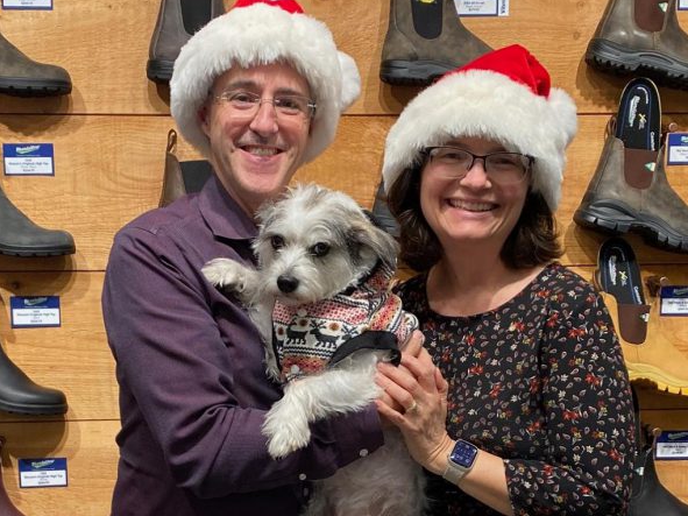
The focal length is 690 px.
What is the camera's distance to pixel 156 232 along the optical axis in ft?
4.15

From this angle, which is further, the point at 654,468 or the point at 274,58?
the point at 654,468

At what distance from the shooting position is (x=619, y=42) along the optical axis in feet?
7.38

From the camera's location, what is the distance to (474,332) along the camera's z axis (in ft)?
4.55

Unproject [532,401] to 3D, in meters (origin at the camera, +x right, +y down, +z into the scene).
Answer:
(0.35, 0.27, 1.29)

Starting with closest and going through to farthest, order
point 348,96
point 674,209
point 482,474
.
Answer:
point 482,474, point 348,96, point 674,209

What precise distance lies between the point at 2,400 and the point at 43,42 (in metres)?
1.18

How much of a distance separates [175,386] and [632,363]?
1.66 meters

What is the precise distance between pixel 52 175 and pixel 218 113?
120 centimetres

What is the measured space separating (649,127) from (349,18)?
1085 millimetres

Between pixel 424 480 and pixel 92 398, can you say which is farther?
pixel 92 398

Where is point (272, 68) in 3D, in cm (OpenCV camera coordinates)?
(-15, -39, 143)

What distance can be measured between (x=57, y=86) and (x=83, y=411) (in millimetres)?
1104

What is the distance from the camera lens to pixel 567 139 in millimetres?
1508

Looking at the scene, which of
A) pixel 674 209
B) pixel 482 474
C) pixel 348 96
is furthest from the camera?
pixel 674 209

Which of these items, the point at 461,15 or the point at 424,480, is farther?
the point at 461,15

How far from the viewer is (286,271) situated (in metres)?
1.33

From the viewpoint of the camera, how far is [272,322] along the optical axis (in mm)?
1343

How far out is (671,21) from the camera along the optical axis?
2.27 meters

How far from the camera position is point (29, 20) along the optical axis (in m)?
2.31

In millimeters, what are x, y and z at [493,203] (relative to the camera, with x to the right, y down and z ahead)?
(299, -110, 1377)

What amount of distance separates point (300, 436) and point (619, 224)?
152cm

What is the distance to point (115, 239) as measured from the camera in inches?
49.6
